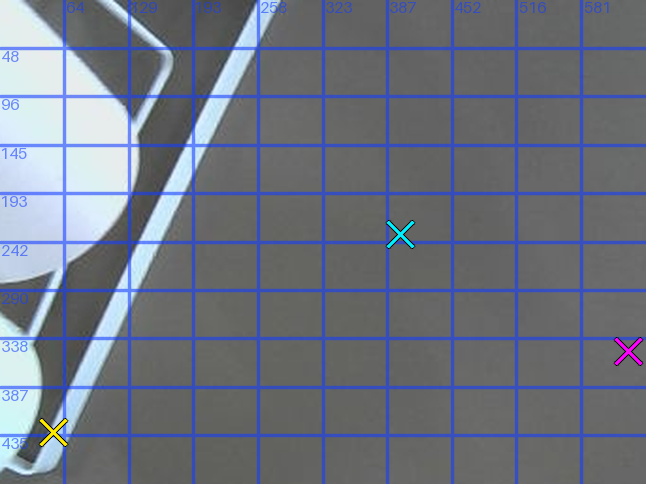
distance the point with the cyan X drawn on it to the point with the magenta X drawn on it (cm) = 9.5
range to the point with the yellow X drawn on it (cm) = 34.8
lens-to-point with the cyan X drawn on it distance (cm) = 33.3
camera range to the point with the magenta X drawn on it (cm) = 30.9
